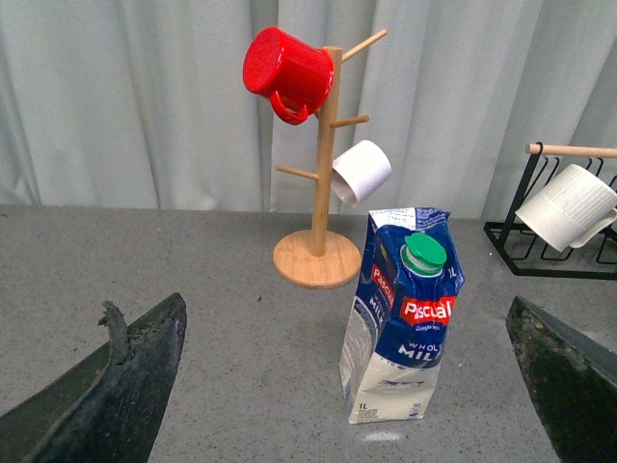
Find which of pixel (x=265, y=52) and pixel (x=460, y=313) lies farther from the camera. pixel (x=460, y=313)
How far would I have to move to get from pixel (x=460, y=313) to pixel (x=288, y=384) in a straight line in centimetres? 25.1 cm
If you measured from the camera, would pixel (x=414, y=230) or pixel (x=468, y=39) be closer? pixel (x=414, y=230)
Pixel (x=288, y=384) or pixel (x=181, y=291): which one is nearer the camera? pixel (x=288, y=384)
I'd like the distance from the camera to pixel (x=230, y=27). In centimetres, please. 52.0 cm
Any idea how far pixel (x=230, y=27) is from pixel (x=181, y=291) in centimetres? 36.2 cm
